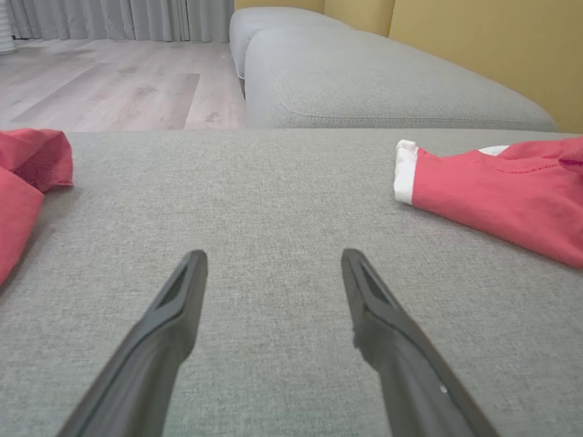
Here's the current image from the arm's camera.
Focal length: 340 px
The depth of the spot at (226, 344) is 14.9cm.
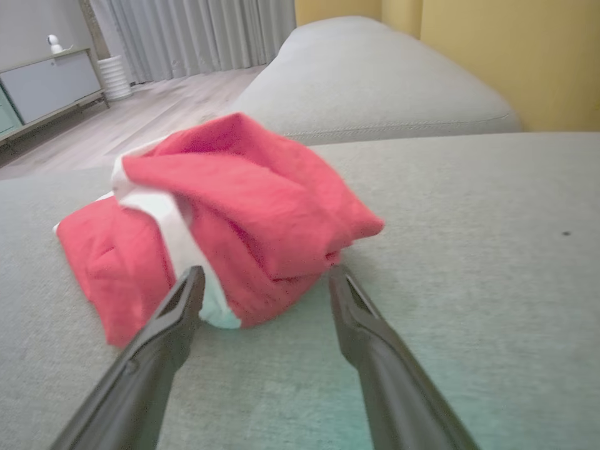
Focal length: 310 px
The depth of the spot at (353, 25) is 164.4cm.
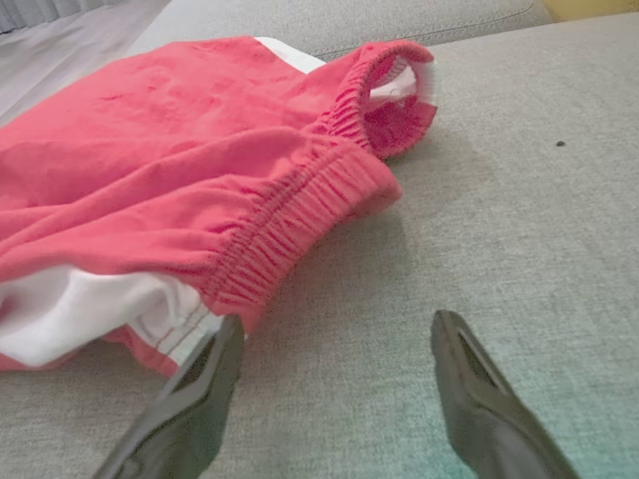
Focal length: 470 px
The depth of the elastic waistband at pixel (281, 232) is 13.3cm.
